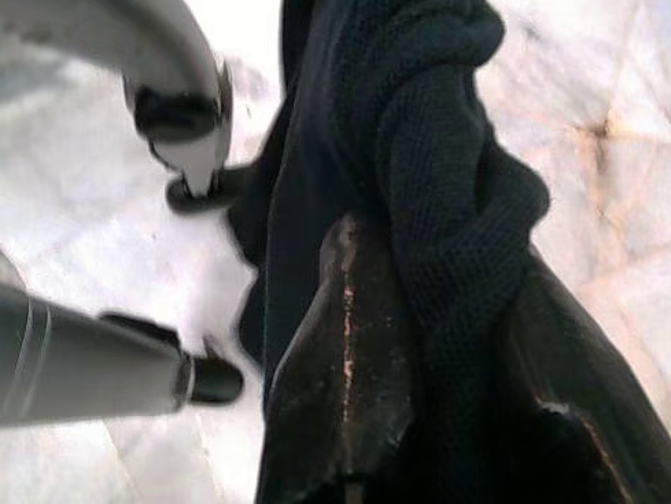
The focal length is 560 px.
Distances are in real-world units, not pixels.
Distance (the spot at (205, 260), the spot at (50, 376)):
53.5 cm.
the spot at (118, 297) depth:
83.1 cm.
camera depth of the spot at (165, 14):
38.4 cm.
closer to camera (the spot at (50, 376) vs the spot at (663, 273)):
The spot at (50, 376).
